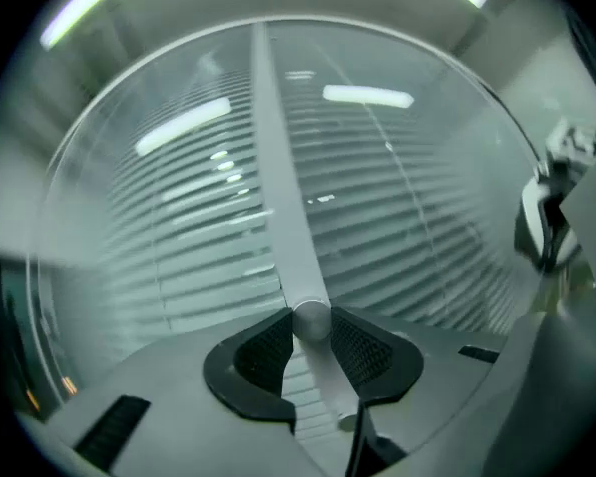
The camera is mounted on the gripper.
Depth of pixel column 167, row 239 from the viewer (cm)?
14.7 cm.
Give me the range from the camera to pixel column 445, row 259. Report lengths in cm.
14.7 cm.
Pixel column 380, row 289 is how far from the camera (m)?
0.141 m.
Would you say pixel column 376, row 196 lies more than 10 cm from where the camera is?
Yes.
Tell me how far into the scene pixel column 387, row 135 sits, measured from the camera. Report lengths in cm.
18.3 cm.
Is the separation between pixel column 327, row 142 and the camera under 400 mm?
Yes.
